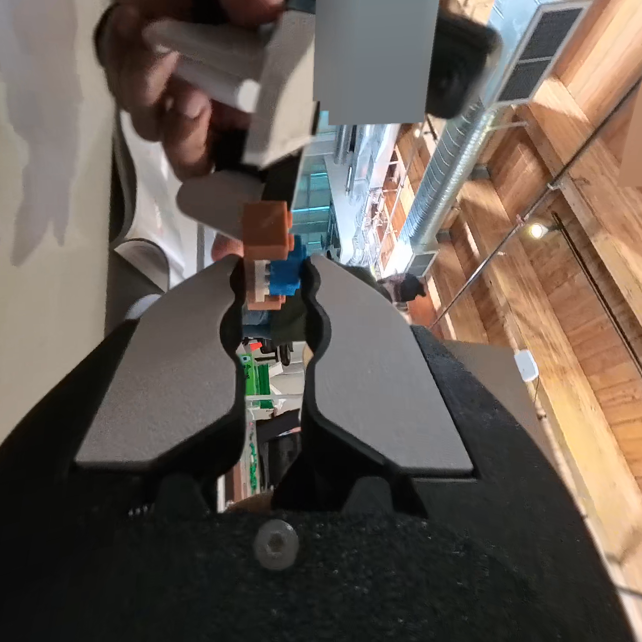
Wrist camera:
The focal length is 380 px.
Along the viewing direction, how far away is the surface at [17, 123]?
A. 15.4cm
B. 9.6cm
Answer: A
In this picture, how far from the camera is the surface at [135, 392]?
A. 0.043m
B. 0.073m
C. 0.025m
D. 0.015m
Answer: B
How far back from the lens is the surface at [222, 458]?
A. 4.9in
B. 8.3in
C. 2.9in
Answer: C
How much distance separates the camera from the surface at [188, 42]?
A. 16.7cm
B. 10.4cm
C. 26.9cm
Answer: B
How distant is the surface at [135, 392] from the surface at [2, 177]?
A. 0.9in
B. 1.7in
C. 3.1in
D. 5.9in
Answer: D
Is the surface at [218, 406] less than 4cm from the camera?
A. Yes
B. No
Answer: B
